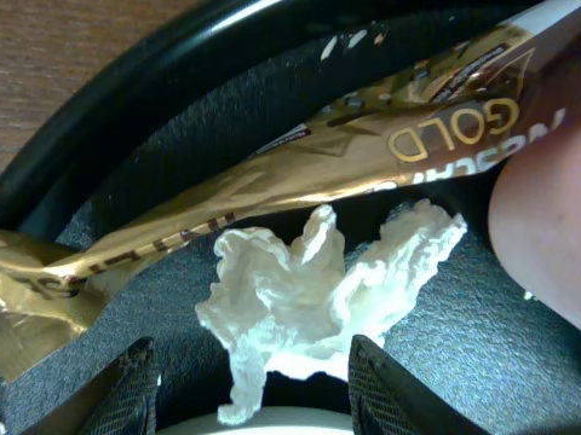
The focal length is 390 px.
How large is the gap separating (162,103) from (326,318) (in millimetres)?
72

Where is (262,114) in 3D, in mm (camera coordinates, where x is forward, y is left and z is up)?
(115, 9, 30)

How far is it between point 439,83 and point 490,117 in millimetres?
15

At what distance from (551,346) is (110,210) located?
15.6cm

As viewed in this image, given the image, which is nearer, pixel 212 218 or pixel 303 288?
pixel 212 218

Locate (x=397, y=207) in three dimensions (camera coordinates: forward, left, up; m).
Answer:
(0.127, -0.033, 0.003)

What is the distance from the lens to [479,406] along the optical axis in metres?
0.146

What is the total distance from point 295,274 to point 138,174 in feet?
0.179

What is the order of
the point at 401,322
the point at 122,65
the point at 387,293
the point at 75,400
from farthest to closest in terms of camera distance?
1. the point at 401,322
2. the point at 387,293
3. the point at 122,65
4. the point at 75,400

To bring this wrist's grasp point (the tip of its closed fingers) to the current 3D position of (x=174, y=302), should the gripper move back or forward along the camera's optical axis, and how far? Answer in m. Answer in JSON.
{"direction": "forward", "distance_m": 0.028}

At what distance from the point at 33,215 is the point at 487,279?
141 mm

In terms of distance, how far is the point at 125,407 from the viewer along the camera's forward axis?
0.070 m

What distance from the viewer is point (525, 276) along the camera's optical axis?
113 mm

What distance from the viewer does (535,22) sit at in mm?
92

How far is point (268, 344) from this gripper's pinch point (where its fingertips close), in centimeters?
0.9

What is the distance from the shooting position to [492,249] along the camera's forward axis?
135mm

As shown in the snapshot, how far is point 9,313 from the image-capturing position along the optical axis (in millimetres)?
94

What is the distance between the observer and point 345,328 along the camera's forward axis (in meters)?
0.109

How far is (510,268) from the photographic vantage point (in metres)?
0.123

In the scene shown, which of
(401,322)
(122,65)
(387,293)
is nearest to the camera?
(122,65)

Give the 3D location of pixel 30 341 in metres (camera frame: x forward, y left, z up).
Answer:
(0.095, 0.067, -0.032)

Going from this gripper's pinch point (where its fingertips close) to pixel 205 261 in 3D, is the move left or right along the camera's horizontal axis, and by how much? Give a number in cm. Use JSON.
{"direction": "left", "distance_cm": 1.8}

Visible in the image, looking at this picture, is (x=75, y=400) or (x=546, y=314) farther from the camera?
(x=546, y=314)

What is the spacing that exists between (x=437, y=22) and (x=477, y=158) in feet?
0.167

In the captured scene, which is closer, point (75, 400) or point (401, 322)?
point (75, 400)

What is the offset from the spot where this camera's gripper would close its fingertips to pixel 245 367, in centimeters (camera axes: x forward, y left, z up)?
(1.1, 0.3, -0.7)

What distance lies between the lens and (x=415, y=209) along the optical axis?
12.0cm
